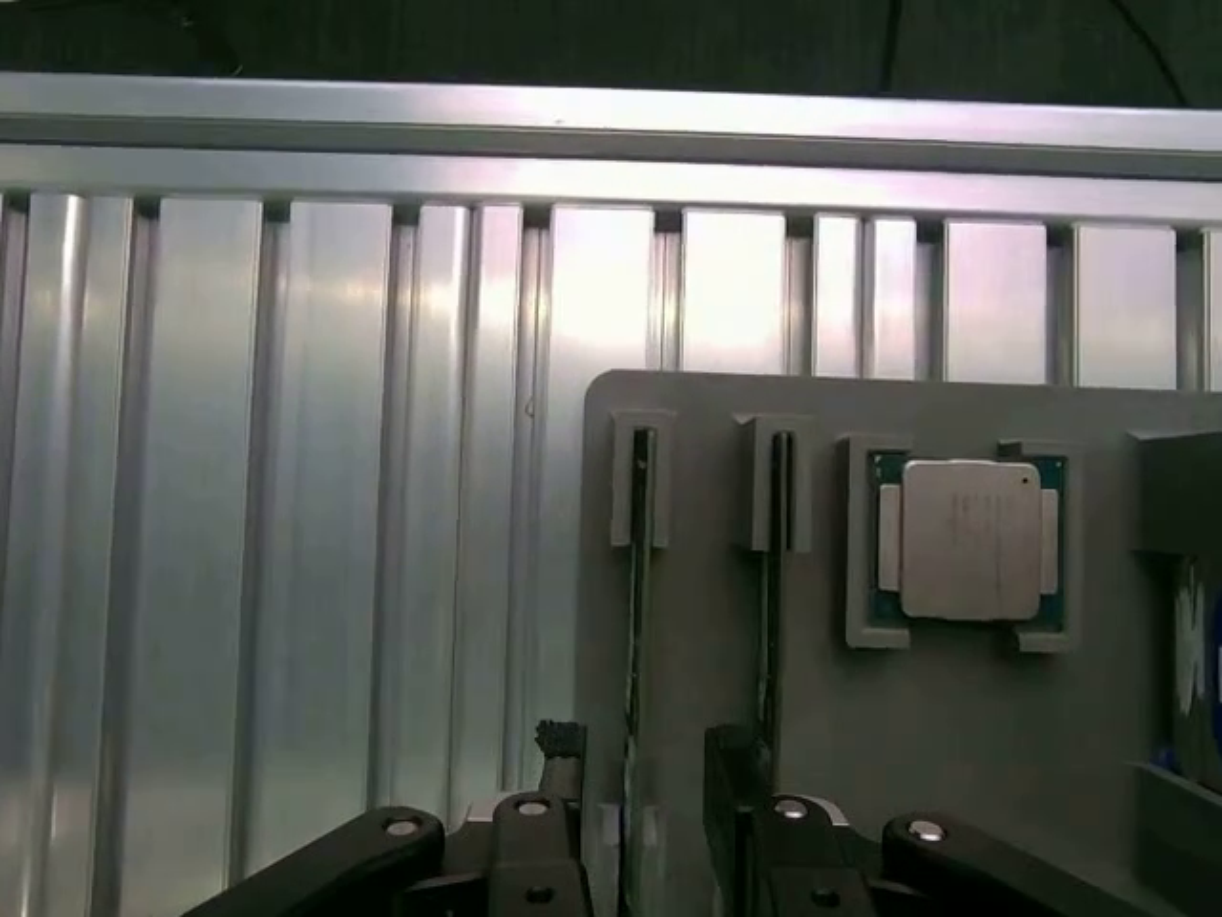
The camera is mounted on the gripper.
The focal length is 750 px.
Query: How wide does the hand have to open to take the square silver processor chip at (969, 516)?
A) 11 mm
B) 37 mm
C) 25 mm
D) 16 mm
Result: B
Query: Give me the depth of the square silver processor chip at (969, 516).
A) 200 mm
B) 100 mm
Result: A
